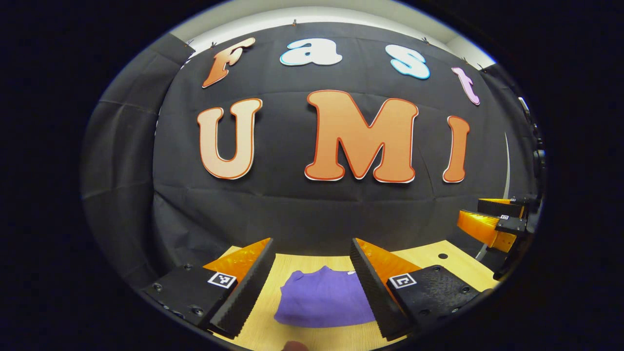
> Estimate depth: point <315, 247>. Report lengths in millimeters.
583 millimeters
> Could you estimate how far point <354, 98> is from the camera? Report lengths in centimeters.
44.3 centimeters
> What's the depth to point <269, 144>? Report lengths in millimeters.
494 millimeters
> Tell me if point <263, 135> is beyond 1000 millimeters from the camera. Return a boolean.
false
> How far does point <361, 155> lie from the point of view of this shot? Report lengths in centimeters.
46.2 centimeters
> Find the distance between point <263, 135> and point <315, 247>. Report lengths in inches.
20.9 inches
